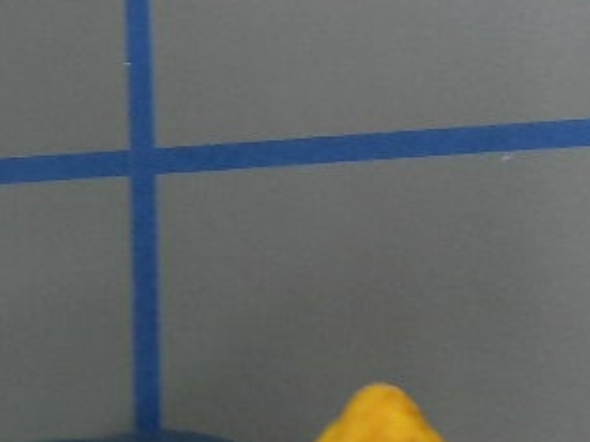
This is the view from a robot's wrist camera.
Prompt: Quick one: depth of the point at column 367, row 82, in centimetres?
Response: 32.2 centimetres, roughly.

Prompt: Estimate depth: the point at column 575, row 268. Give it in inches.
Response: It's 12.0 inches away.

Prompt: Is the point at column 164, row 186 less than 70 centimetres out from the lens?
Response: yes

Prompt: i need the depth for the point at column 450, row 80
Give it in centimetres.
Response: Approximately 31.7 centimetres.

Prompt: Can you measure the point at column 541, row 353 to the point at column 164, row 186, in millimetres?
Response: Around 148 millimetres, point to point.

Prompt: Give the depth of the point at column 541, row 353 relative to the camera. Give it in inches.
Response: About 12.0 inches from the camera.

